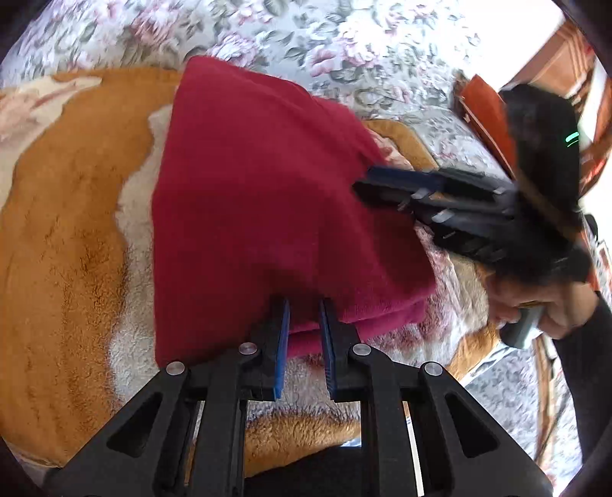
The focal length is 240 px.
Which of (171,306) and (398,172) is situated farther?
(398,172)

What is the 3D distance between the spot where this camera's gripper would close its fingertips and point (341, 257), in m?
0.04

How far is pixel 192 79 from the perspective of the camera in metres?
0.15

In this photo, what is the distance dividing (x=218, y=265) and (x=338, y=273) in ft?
0.21

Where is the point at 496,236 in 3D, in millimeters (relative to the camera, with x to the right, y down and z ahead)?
(97, -7, 89)

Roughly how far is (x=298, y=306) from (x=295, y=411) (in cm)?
6.1

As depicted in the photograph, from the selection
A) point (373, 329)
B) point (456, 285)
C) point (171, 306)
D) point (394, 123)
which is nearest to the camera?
point (171, 306)

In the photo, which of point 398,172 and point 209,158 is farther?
point 398,172

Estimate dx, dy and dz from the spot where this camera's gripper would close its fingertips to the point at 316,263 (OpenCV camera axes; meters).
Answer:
(0.008, -0.027, 0.002)

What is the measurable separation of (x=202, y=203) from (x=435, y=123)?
53.0 cm

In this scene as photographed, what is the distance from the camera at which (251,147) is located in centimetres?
13.8

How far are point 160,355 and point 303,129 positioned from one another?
0.18 meters

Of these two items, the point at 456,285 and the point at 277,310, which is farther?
the point at 456,285

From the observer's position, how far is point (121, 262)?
0.10 m

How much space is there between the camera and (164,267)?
0.335 ft

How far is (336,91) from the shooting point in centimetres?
37.1

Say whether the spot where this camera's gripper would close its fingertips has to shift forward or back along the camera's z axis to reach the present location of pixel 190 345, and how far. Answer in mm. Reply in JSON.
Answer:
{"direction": "back", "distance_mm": 38}

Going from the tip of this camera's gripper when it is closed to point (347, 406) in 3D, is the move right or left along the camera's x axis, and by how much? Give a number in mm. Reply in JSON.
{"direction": "right", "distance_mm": 27}

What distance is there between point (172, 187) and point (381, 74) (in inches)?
18.45

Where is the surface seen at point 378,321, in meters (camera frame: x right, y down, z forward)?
(0.048, 0.045, 0.140)

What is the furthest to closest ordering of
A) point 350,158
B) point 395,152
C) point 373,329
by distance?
point 395,152 → point 350,158 → point 373,329

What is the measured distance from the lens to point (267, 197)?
0.428 feet

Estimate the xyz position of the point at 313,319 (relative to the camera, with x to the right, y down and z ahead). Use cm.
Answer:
(0.6, 3.6, 12.0)

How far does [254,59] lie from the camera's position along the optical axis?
0.29 metres

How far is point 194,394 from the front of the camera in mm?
62

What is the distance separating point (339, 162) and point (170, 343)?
163 millimetres

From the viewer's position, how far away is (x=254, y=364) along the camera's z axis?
74 millimetres
